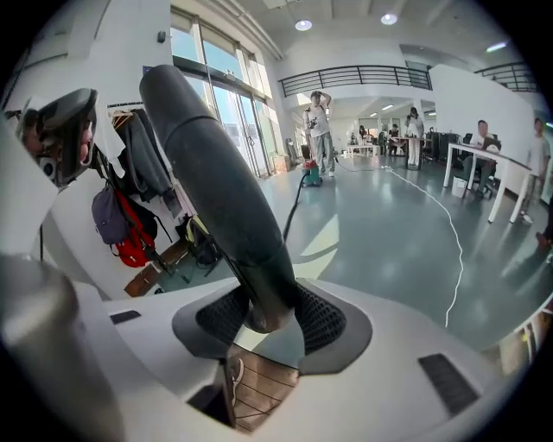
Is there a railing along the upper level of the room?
Yes, there is.
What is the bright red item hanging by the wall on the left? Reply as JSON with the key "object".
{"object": "bag"}
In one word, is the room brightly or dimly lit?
Brightly
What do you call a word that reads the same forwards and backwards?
A palindrome
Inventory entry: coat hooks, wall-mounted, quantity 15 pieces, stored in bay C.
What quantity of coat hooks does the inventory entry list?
15 pieces
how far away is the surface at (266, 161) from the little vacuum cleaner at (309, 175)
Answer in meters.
2.06 m
